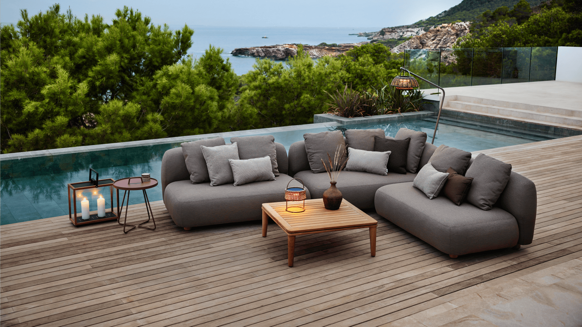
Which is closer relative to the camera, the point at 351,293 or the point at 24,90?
the point at 351,293

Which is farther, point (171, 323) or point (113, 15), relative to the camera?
point (113, 15)

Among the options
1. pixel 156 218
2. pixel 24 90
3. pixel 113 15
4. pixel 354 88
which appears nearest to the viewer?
pixel 156 218

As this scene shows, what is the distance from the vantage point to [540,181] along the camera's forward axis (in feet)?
17.7

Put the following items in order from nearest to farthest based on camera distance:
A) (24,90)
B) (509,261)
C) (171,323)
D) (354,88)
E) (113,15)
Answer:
(171,323) < (509,261) < (24,90) < (113,15) < (354,88)

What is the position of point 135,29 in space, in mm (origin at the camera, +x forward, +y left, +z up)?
(11727, 4096, 3538)

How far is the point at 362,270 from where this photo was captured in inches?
131

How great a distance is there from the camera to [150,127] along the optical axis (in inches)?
404

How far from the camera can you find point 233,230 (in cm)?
410

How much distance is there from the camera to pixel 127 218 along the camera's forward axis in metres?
4.35

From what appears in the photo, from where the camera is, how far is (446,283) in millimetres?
3145

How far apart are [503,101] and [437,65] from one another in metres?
2.89

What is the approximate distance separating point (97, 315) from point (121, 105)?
7.95 m

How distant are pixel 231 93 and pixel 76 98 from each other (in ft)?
12.9

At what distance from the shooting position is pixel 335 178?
4.49 m

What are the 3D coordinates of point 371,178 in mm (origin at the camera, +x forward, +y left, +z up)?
(4590, -827, -156)

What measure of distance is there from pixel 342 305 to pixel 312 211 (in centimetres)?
105

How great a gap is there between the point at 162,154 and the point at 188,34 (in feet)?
23.1

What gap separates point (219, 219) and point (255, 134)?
2.84 metres

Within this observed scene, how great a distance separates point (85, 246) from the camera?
375 cm

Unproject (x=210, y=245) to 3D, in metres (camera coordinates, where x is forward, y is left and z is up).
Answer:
(3.77, 0.68, -0.70)

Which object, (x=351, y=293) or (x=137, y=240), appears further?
(x=137, y=240)

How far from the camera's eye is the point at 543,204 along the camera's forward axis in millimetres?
4629
